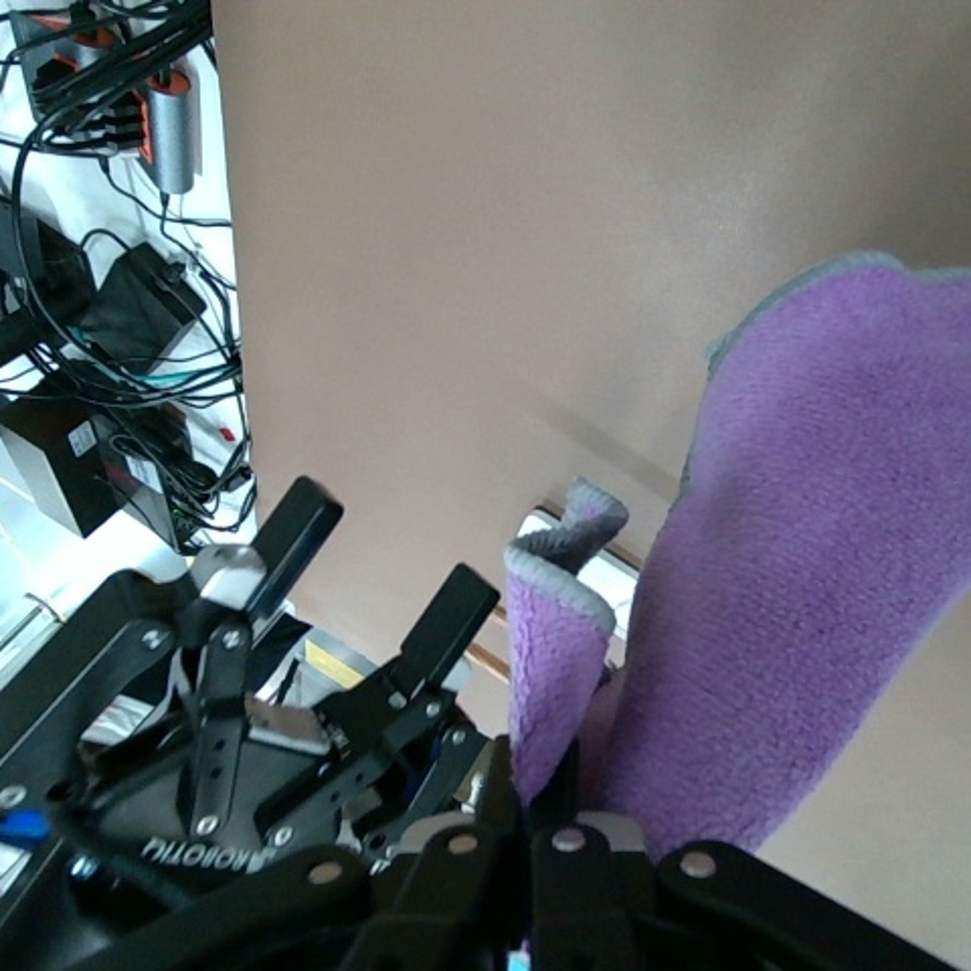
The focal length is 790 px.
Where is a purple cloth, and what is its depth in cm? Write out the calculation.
Position in the image: (893, 415)
Edges: (696, 430), (924, 634)
Size in the image = sqrt((924 - 696)^2 + (634 - 430)^2) = 306 px
Actual size: about 6.7 cm
Depth = focal length * actual size / size in the image = 790 * 6.7 / 306 = 17.3 cm
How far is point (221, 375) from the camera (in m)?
0.808
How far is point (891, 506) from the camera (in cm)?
16.4
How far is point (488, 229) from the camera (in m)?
0.528
